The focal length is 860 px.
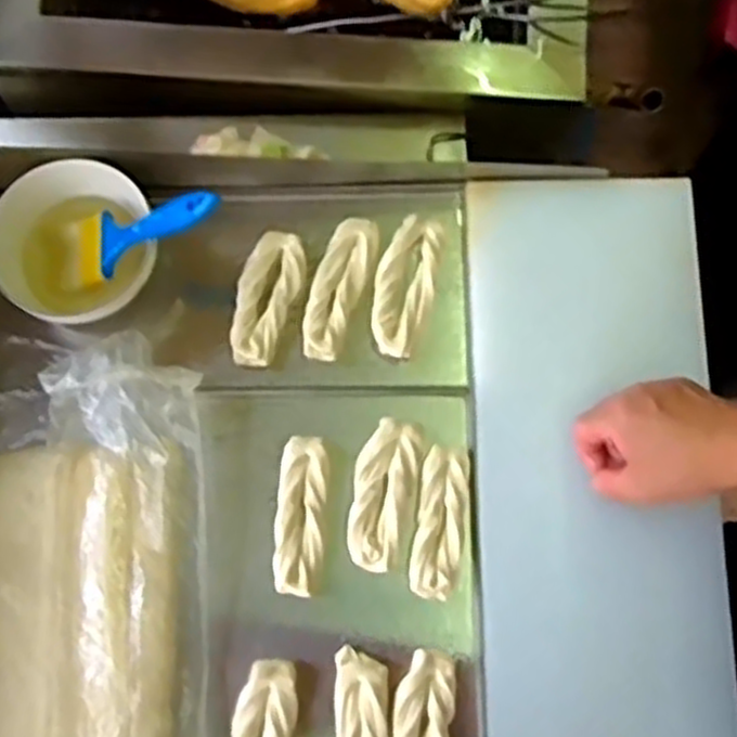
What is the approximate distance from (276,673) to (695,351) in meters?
0.497

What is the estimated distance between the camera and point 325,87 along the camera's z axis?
31.20 inches

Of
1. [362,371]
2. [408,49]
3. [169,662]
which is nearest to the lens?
[169,662]

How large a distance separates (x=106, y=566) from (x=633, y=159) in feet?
4.542

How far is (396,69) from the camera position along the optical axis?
79.6 centimetres

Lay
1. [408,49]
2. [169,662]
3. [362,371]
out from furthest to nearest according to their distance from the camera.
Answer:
[408,49] → [362,371] → [169,662]

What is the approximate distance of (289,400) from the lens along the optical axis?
2.290ft

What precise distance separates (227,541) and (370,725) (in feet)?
0.570

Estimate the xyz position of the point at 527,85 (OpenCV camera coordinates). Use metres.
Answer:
(0.142, -0.254, 0.795)

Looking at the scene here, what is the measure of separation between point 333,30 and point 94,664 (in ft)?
1.967

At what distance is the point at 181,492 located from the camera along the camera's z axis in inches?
25.60

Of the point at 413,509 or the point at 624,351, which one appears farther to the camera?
the point at 624,351

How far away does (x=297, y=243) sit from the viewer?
2.352 ft

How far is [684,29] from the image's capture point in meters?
1.593

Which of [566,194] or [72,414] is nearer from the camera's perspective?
[72,414]

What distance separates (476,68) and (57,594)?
0.578m

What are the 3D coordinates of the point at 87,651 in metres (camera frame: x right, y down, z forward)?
(-0.209, 0.211, 0.616)

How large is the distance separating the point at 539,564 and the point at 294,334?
268 millimetres

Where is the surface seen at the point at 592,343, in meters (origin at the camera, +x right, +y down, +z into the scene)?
(0.211, -0.023, 0.827)

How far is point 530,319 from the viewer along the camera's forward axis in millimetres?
802

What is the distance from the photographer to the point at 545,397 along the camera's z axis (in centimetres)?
84.3

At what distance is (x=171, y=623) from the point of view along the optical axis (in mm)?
632

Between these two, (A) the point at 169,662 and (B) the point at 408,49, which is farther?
(B) the point at 408,49
